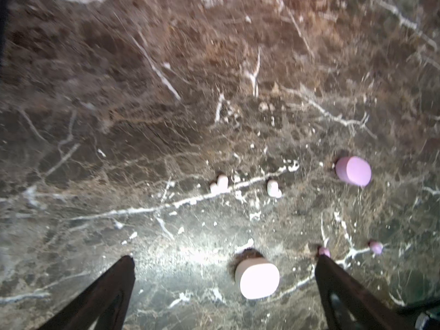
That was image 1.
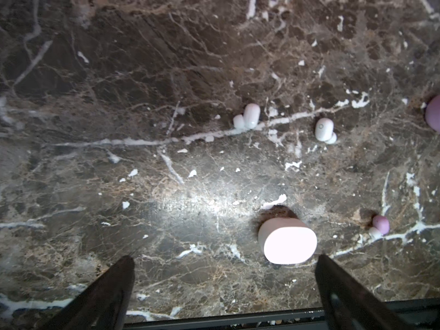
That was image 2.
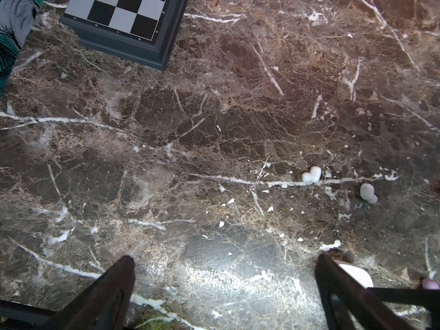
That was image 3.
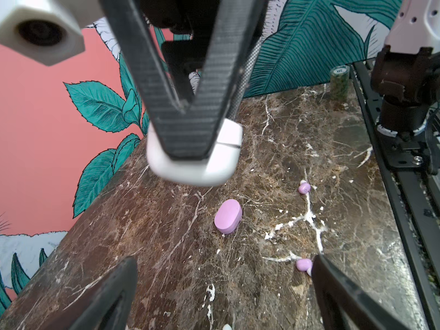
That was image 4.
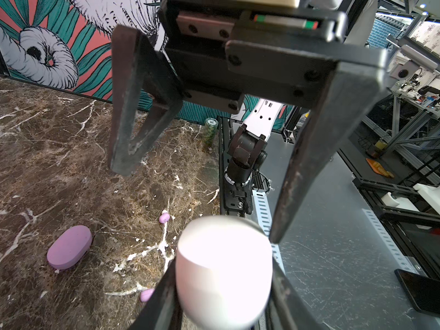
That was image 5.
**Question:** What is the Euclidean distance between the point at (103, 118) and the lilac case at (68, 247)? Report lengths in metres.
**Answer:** around 0.37 m

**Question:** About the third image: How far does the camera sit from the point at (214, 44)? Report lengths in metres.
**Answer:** around 0.28 m

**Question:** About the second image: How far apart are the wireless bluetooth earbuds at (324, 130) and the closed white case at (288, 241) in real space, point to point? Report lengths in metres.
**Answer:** around 0.11 m

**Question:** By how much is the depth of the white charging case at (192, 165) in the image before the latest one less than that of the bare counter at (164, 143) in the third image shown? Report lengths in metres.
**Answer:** 0.19 m

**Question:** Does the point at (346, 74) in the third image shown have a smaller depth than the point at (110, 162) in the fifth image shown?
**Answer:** no

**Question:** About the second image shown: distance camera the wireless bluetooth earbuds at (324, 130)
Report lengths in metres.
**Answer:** around 0.18 m

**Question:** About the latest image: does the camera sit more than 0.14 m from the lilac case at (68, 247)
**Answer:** yes

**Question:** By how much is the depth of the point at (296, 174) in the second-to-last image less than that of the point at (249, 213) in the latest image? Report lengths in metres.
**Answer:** 0.07 m

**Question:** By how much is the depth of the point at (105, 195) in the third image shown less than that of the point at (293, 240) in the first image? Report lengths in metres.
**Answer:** 0.05 m

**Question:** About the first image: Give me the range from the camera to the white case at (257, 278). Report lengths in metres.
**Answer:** around 0.25 m

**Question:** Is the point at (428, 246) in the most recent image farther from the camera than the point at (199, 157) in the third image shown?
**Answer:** yes

